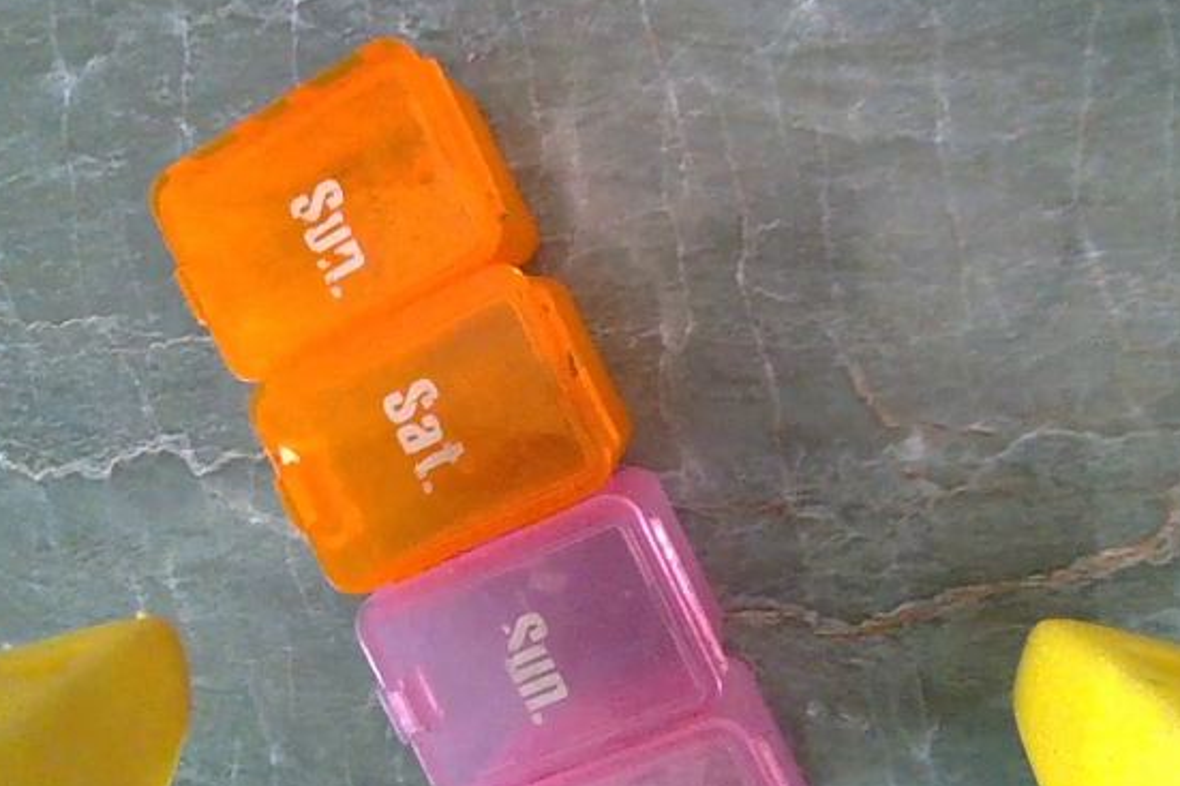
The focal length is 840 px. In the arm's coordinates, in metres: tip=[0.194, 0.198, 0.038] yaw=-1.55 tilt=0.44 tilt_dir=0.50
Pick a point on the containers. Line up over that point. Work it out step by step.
Containers: pixel (442, 420)
Spot straight below the gripper: (612, 641)
Error right in the picture: about -0.020 m
Error up in the picture: about 0.025 m
Picture right, in the arm's axes = (cos(yaw), sin(yaw)) = (cos(-1.55), sin(-1.55)) = (0.021, -1.000)
Picture up, in the arm's axes = (-sin(yaw), cos(yaw)) = (1.000, 0.021)
Move = error right * picture right + error up * picture up = -0.020 * (0.021, -1.000) + 0.025 * (1.000, 0.021) = (0.025, 0.021) m
Goal = tip + move = (0.194, 0.198) + (0.025, 0.021) = (0.219, 0.219) m
Length of the move = sqrt(0.025^2 + 0.021^2) = 0.033 m
Lined up to begin with (within 0.02 m)? 0.033 >= 0.02, so no
